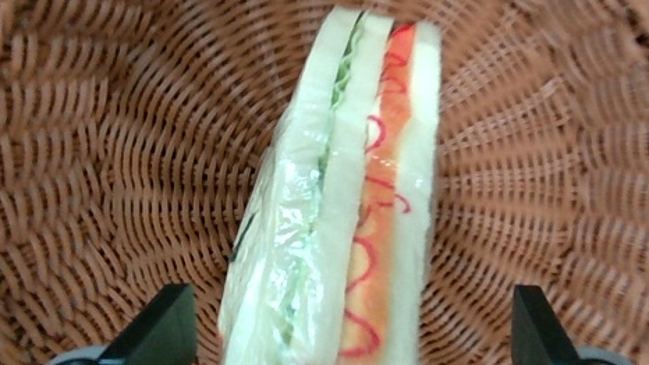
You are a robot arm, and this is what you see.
How far would the fingers have to move in a straight line to touch the basket at x=138, y=32? In inches, please. About 5.9 inches
